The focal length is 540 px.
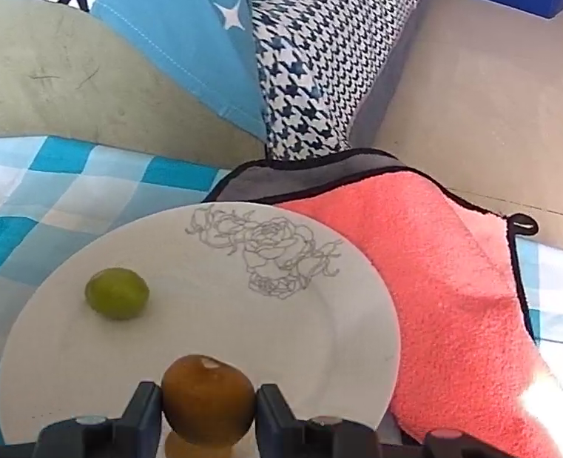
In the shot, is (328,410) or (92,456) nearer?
(92,456)

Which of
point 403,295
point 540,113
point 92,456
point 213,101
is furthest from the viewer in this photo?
point 540,113

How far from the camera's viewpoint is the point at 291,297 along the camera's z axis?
0.952 ft

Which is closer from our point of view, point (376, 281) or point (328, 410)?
point (328, 410)

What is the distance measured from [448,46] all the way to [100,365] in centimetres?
126.2

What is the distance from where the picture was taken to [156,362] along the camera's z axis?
0.880ft

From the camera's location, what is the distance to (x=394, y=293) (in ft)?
0.90

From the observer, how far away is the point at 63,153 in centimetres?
43.1

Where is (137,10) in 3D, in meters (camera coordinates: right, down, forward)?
(-0.093, -0.149, 0.342)

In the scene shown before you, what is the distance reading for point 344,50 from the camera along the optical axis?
2.096ft

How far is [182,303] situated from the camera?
0.973ft

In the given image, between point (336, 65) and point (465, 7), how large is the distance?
111.9 centimetres

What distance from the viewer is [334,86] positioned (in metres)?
0.56

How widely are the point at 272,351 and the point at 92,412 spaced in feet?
0.31

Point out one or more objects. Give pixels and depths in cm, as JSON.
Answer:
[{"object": "brown fruit", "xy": [208, 396], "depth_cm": 13.0}, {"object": "plate", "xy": [308, 331], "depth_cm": 27.2}]

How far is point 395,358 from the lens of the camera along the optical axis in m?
0.24

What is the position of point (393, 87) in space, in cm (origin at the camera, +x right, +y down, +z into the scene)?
(20.7, -25.5, 96.2)
